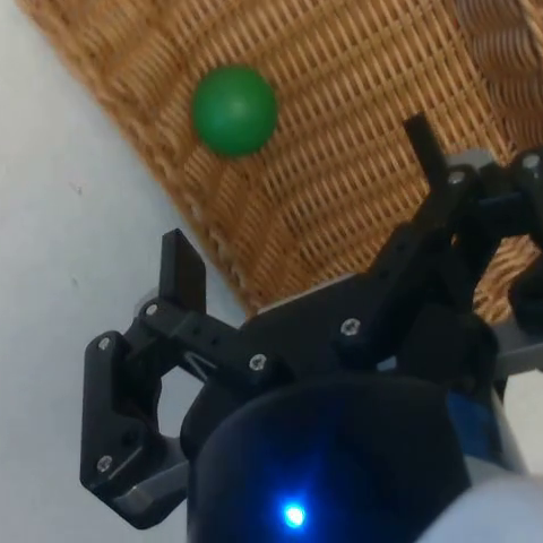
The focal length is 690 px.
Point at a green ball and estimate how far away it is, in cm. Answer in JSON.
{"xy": [235, 102], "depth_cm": 33.2}
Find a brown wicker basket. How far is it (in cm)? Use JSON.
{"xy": [289, 217], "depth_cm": 40.4}
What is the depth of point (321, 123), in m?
0.369
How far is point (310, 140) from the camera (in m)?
0.375
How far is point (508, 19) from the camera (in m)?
0.304
